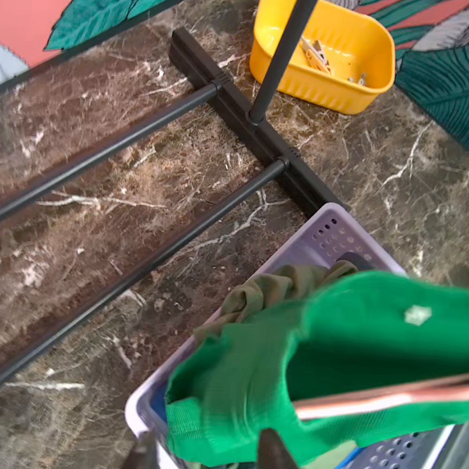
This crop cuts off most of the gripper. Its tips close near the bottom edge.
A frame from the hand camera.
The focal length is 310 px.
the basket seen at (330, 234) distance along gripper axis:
0.331 meters.
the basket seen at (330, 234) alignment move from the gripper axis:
0.171 meters to the right, then 0.066 meters down.
